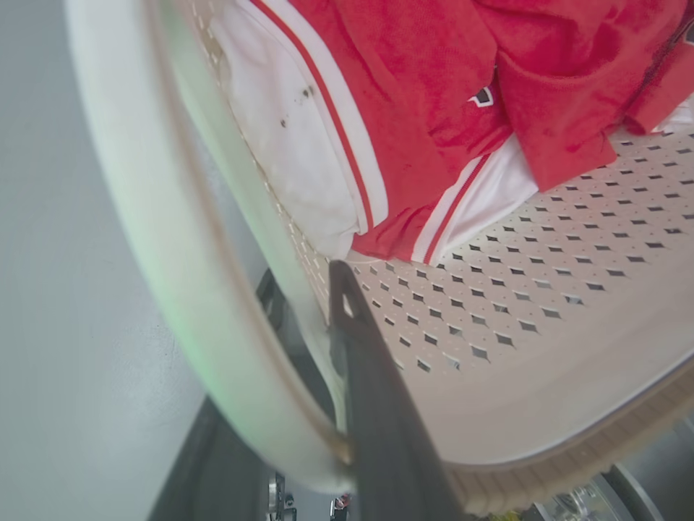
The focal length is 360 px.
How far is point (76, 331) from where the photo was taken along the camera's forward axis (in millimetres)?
369

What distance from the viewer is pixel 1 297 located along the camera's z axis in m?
0.35

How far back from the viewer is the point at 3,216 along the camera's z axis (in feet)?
1.08

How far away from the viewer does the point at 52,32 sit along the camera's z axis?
0.992 ft

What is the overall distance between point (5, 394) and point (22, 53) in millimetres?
371

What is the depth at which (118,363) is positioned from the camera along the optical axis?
1.267 ft

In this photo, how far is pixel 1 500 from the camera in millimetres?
391

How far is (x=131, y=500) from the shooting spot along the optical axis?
0.42m

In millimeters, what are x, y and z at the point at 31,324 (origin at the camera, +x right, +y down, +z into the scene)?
(-348, 72, 358)

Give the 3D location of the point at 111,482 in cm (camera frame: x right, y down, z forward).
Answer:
(-29.2, 27.7, 41.5)

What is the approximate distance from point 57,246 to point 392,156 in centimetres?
36.3

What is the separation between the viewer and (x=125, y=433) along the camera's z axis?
406mm

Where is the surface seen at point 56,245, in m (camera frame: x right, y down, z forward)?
(-0.307, -0.015, 0.346)

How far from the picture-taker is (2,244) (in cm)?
33.4

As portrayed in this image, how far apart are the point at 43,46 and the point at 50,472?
1.587ft

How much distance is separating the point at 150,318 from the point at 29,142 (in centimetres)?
21.7

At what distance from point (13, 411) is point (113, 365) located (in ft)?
0.44

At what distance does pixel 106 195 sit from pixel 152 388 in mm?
227
